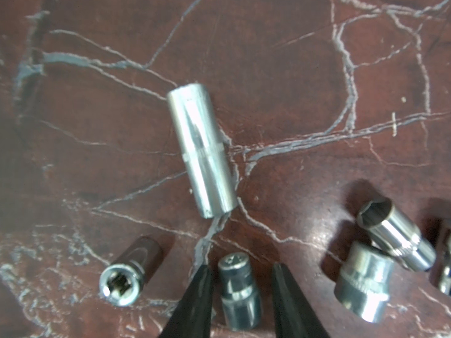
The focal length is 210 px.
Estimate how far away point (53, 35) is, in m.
0.093
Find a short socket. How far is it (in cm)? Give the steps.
Pixel: (125, 276)
Opposite edges: (115, 260), (147, 281)
Size in the image = sqrt((147 - 115)**2 + (281 - 260)**2) = 38 px
True size ~ 1.5 cm
Distance from the camera = focal length * true size / size in the image = 210 * 1.5 / 38 = 8.3 cm
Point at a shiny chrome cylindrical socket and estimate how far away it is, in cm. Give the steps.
Pixel: (189, 101)
Opposite edges: (185, 85), (221, 215)
Size in the image = sqrt((221 - 185)**2 + (215 - 85)**2) = 135 px
True size ~ 4.8 cm
Distance from the camera = focal length * true size / size in the image = 210 * 4.8 / 135 = 7.5 cm
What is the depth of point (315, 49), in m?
0.087
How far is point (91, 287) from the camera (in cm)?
10.4
